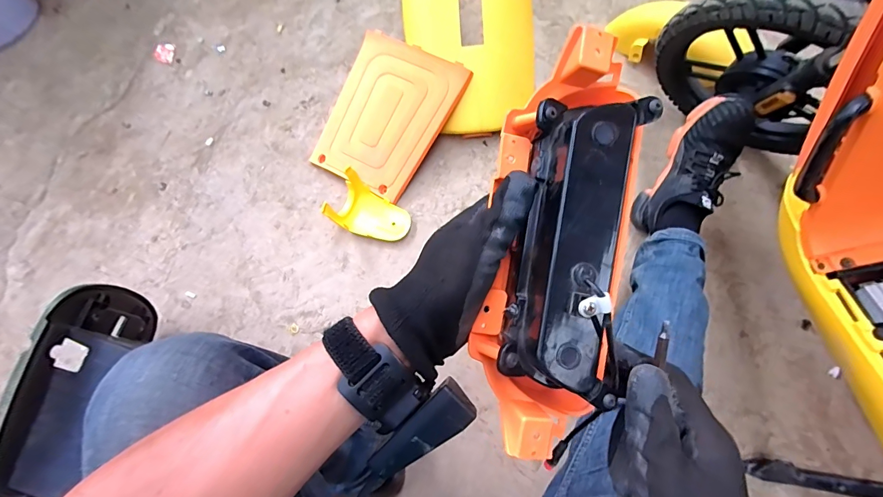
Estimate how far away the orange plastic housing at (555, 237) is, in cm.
25.8
